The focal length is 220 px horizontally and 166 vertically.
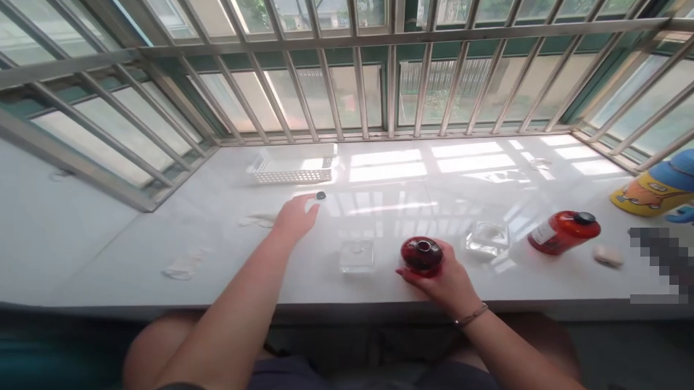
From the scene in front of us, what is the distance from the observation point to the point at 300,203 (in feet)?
1.76

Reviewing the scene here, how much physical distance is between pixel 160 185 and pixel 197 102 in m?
0.39

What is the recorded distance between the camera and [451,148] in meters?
0.74

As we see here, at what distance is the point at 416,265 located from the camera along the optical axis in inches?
15.87

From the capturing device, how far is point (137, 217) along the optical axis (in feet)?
2.29

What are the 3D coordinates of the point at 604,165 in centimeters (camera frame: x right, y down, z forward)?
(82.4, -12.1, 62.3)

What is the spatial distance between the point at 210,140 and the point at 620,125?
1.46 metres

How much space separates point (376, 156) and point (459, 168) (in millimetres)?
278

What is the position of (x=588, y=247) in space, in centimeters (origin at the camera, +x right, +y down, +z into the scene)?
(50.6, 14.5, 44.0)

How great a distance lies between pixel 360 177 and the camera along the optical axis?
716 mm

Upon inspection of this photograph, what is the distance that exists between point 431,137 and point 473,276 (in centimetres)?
60.5

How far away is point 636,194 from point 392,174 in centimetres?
59.7

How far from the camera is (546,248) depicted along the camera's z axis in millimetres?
450

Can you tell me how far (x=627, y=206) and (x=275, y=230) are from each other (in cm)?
83.7

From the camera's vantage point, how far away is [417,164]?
2.338 feet

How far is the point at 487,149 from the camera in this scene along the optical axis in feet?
2.37

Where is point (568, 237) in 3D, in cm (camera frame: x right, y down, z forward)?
(42.7, 11.0, 40.5)

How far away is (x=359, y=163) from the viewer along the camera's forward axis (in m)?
0.76
